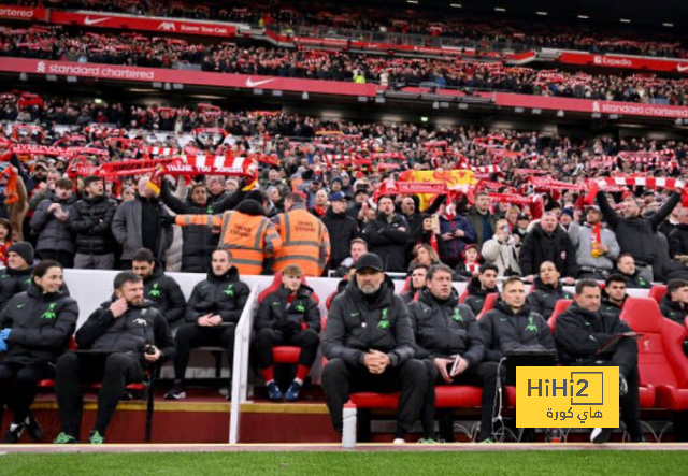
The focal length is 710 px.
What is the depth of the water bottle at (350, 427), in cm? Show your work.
Edge pixels: (349, 400), (349, 448)
Physical size ≈ 28.4 cm
Size in the image = 448 − 400 = 48 px
Depth = focal length × physical size ÷ size in the image = 710 × 28.4 ÷ 48 = 420.1 cm
